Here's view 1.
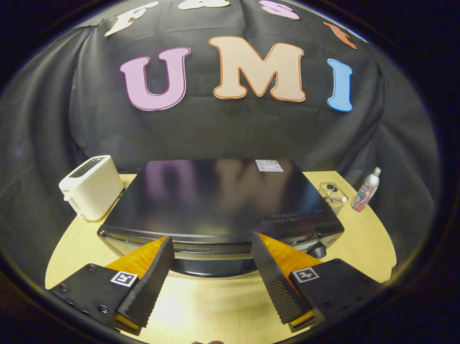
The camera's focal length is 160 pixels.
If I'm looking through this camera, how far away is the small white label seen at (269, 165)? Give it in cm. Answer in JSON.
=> {"value_cm": 29.3}
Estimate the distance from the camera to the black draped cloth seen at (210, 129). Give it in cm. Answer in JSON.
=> {"value_cm": 55.7}
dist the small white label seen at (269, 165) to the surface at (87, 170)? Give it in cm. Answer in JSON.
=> {"value_cm": 49.3}
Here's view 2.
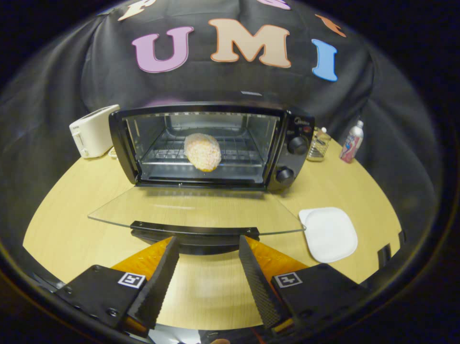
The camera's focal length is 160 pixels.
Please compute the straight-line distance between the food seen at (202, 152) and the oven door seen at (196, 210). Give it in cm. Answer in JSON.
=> {"value_cm": 12.5}
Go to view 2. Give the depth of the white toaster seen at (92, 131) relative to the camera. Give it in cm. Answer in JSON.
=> {"value_cm": 33.0}
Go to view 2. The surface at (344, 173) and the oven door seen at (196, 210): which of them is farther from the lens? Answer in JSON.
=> {"value": "surface at (344, 173)"}
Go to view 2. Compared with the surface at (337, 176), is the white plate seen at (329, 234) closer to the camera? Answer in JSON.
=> {"value": true}
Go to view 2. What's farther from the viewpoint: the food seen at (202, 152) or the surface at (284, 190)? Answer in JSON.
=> {"value": "surface at (284, 190)"}
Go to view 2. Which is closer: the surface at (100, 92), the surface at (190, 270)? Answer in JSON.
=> {"value": "surface at (190, 270)"}
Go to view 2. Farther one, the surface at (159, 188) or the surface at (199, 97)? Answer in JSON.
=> {"value": "surface at (159, 188)"}
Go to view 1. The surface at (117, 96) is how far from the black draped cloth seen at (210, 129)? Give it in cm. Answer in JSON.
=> {"value_cm": 43.2}
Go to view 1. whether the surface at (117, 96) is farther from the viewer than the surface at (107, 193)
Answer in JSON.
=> {"value": true}
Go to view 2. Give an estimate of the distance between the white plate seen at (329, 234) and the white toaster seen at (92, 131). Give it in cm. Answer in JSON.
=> {"value_cm": 68.4}
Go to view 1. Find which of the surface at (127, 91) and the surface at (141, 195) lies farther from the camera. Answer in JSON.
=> {"value": "surface at (127, 91)"}
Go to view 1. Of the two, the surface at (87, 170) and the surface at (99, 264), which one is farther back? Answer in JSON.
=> {"value": "surface at (87, 170)"}
